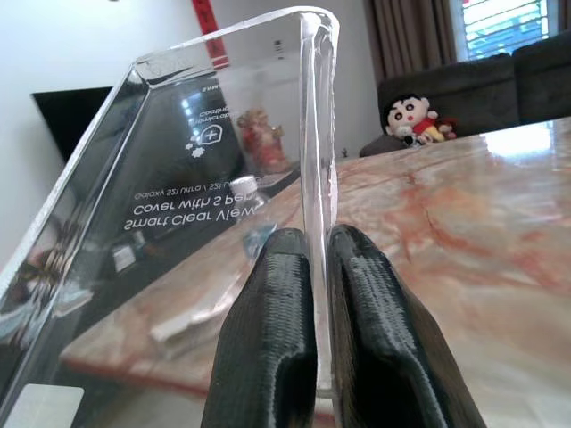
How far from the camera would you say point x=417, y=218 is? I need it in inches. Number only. 19.6
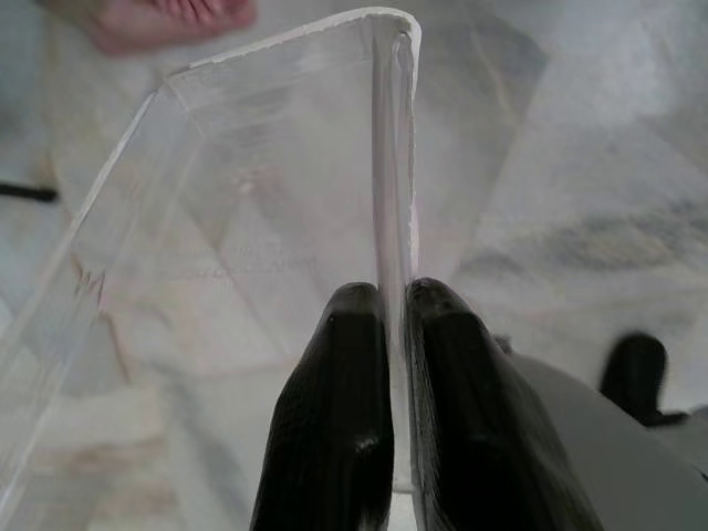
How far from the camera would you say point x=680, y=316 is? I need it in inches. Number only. 23.1
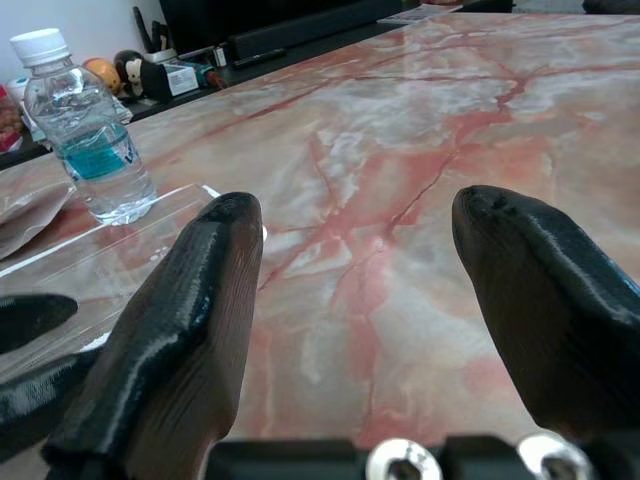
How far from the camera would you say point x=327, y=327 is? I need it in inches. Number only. 7.7
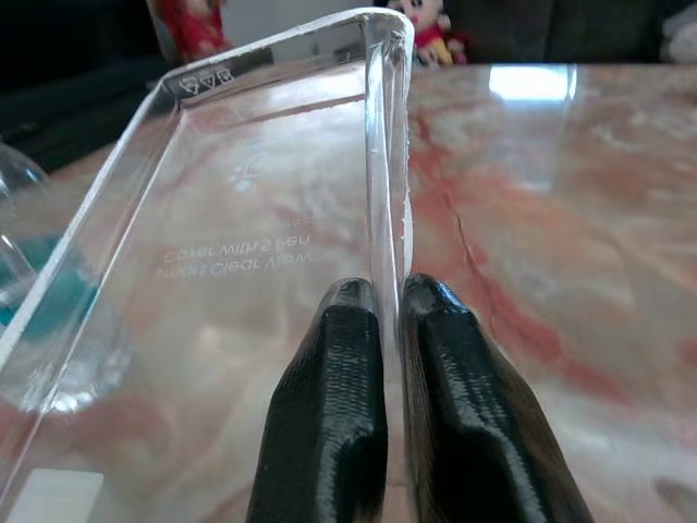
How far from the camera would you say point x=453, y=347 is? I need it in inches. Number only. 2.6
